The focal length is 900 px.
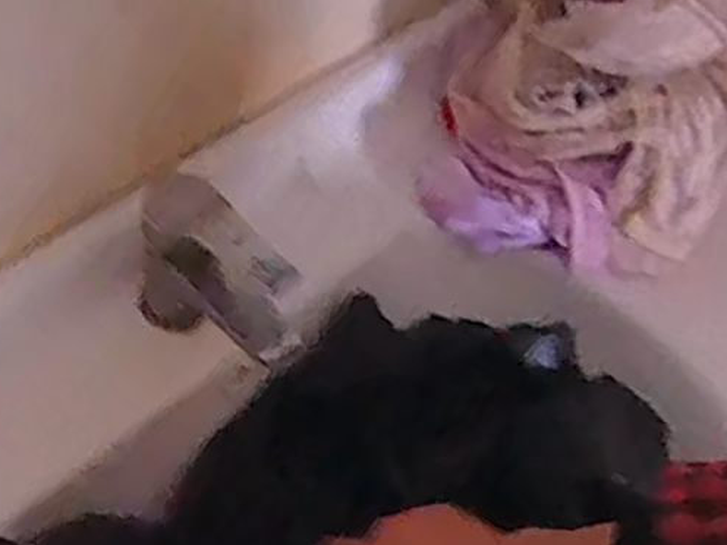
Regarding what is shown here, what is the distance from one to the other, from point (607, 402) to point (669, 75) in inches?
9.05

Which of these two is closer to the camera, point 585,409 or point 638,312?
point 585,409

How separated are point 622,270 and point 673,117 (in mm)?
109

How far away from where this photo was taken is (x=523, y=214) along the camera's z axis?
69.2cm

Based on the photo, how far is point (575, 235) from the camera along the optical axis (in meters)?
0.694

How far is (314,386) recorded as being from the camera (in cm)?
64.0

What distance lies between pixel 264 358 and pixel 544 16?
33.7 cm

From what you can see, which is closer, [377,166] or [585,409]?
[585,409]

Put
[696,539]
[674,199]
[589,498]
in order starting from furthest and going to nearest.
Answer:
[674,199]
[589,498]
[696,539]

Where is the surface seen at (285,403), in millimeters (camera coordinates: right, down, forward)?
(-56, 93, 634)

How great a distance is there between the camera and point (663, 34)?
2.127 ft

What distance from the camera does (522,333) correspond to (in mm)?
683

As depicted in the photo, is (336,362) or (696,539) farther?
(336,362)

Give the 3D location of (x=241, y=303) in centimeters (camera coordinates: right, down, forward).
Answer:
(-7.4, 1.9, 53.5)

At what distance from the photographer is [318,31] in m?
0.713

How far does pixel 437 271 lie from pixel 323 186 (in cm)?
10.9

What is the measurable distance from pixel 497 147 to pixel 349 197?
0.113 m

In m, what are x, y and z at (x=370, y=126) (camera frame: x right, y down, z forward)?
(0.002, -0.114, 0.734)

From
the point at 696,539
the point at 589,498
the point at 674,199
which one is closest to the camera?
the point at 696,539

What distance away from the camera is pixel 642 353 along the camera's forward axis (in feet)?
2.294

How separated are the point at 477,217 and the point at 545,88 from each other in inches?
3.98

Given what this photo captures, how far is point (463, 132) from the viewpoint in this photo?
0.729 meters

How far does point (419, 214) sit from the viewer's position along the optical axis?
27.76 inches
